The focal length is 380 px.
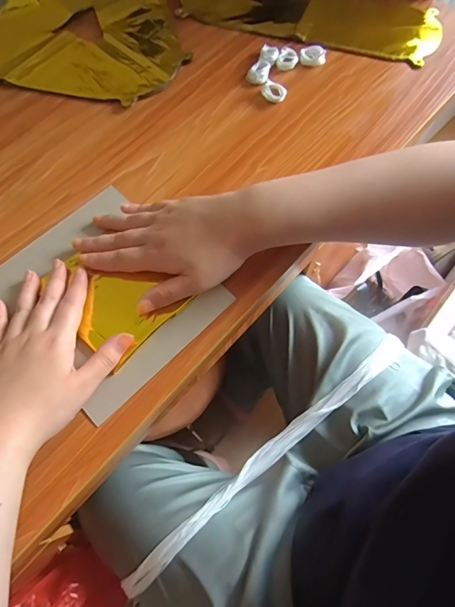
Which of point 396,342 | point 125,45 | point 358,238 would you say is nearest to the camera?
point 358,238

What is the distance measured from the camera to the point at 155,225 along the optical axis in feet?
1.125

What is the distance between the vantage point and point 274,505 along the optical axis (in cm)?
47.3

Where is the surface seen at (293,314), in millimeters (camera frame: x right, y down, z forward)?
(101, 18, 578)

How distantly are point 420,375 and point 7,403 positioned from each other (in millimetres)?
494

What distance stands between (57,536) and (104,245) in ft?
1.231

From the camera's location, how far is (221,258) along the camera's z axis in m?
0.321

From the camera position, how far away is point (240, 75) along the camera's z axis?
1.519 ft

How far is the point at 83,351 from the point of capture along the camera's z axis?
335 mm

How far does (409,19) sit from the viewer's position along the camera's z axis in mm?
516

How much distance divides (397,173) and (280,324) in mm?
306

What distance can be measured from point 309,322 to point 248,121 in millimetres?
291

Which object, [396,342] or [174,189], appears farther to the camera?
[396,342]

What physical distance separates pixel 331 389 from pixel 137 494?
300mm

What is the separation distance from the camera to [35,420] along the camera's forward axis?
270 mm

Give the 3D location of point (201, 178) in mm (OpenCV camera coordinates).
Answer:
(-28, -137, 412)

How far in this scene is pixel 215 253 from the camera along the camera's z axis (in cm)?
32.0

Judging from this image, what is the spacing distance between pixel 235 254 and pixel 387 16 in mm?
443

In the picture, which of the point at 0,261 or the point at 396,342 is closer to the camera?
the point at 0,261

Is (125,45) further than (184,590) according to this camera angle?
Yes

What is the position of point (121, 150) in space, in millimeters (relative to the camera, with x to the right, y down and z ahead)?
(-121, -174, 426)

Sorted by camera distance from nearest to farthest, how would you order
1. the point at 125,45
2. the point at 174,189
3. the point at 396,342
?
the point at 174,189 → the point at 125,45 → the point at 396,342

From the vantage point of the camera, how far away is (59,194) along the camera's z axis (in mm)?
404
